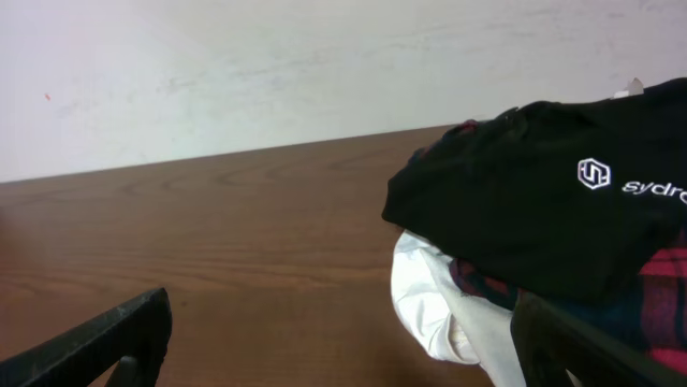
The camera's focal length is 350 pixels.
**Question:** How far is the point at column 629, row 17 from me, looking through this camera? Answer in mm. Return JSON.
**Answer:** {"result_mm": 474}

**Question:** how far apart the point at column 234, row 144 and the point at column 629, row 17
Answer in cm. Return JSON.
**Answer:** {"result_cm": 65.0}

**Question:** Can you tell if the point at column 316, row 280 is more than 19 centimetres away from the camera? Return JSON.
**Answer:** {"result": true}

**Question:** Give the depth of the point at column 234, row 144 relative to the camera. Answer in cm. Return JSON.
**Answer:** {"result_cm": 67.2}

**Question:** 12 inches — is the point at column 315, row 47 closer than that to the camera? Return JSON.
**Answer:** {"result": false}

